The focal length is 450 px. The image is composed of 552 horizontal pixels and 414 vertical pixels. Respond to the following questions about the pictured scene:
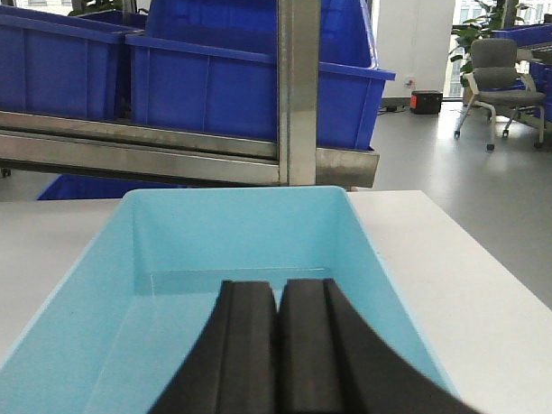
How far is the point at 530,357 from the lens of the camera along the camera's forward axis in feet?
1.301

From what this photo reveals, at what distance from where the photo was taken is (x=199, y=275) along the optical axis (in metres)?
0.511

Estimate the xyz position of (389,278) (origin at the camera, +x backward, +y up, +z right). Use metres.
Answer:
(-0.328, -0.052, 0.082)

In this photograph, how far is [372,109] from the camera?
0.795m

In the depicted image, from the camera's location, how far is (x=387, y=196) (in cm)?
72.6

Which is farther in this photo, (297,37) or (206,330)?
(297,37)

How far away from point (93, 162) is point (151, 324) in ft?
1.337

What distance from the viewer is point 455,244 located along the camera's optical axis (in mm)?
580

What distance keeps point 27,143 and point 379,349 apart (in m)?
0.770

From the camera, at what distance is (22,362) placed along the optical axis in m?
0.266

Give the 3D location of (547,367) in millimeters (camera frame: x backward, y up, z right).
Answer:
(-385, -135, 227)

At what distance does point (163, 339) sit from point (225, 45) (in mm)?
734

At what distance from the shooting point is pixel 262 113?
0.782 metres

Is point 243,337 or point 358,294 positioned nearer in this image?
point 243,337

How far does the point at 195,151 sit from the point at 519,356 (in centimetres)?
56.5

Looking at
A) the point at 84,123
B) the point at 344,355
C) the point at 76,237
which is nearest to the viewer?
the point at 344,355

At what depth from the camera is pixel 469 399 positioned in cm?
36.3

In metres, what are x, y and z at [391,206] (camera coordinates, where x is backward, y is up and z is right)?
(-0.692, 0.002, 0.177)

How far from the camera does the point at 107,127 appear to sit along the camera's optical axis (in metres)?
0.746

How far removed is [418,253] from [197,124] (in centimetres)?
43.5

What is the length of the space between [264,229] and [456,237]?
10.60 inches

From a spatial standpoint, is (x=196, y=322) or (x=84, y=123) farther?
(x=84, y=123)

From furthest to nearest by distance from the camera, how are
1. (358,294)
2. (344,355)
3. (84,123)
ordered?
(84,123) → (358,294) → (344,355)
